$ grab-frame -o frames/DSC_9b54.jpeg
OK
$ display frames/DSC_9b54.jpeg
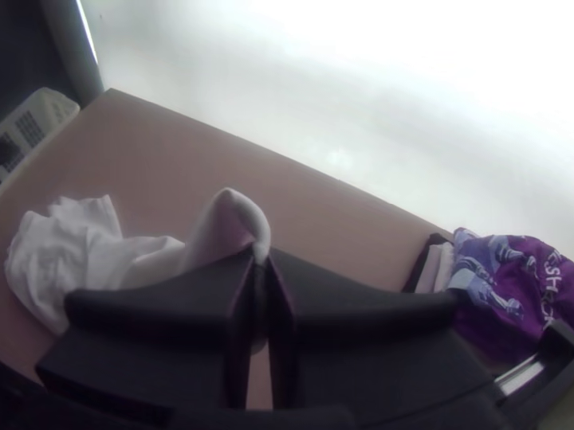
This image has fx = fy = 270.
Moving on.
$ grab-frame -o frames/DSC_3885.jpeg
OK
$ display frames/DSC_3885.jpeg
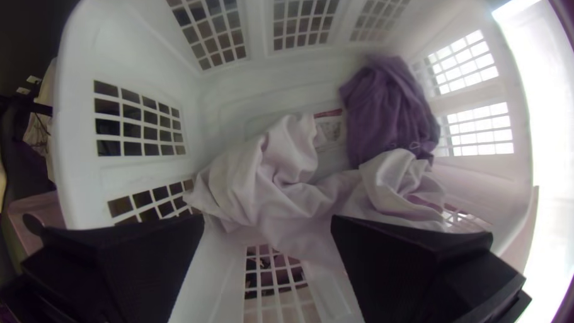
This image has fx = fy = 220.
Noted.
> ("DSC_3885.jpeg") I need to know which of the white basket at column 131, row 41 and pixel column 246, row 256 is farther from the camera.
Pixel column 246, row 256 lies farther out.
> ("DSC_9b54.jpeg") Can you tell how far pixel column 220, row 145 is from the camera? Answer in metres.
I'd say 0.512 m.
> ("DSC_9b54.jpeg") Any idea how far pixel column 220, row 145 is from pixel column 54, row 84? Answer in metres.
Around 1.461 m, point to point.
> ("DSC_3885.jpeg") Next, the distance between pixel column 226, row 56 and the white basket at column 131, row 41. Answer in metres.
They're about 0.178 m apart.
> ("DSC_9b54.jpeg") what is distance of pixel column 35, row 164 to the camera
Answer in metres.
Looks like 0.465 m.
